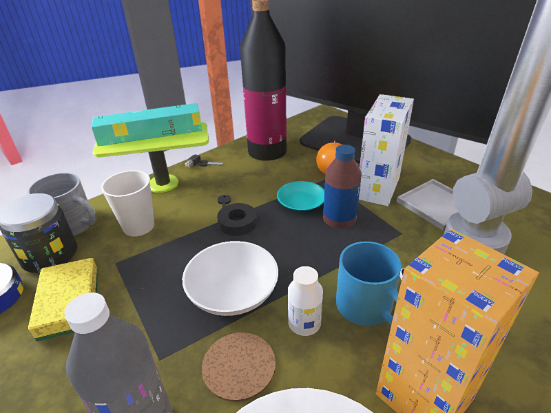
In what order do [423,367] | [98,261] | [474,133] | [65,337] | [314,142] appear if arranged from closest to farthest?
[423,367] < [65,337] < [98,261] < [474,133] < [314,142]

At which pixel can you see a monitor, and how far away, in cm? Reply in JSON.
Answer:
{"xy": [401, 60], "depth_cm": 78.5}

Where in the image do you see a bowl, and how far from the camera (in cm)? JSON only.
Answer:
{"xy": [301, 195], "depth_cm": 77.5}

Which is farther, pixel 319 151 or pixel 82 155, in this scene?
pixel 82 155

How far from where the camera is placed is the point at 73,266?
60.8 centimetres

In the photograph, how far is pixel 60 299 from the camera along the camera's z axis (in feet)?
1.830

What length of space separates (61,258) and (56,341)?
0.147m

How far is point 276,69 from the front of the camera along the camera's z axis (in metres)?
0.779

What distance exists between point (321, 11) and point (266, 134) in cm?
27.2

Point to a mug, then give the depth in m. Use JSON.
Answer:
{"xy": [366, 295], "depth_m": 0.507}

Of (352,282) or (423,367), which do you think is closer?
(423,367)

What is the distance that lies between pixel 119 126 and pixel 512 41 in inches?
26.71

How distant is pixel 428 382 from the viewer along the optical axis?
0.384 m

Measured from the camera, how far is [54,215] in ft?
2.005

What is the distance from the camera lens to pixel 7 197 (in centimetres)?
212.5

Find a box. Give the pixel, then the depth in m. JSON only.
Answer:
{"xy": [146, 124], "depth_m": 0.737}

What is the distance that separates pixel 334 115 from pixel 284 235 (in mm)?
465

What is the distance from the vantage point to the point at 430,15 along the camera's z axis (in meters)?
0.715

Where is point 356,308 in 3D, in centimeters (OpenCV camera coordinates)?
(10.5, 13.1, 52.7)

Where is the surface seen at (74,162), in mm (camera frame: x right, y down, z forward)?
(-1182, -262, 2401)

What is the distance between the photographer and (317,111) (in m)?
1.086
